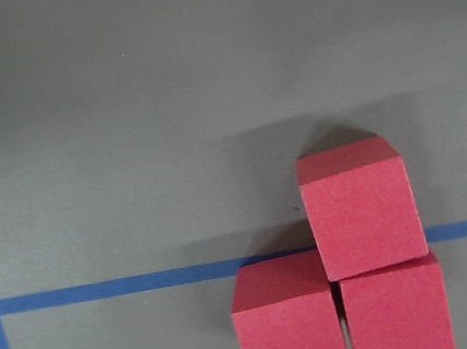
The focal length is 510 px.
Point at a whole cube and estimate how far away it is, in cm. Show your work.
Location: (285, 315)
Edges: (238, 335), (335, 311)
Span in pixels = √((335 − 238)² + (335 − 311)²) = 100 px
True span ≈ 4.9 cm
Distance = focal length × true span ÷ span in pixels = 510 × 4.9 ÷ 100 = 25.0 cm
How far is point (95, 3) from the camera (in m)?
0.280
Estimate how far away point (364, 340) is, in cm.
25.0
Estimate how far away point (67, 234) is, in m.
0.301
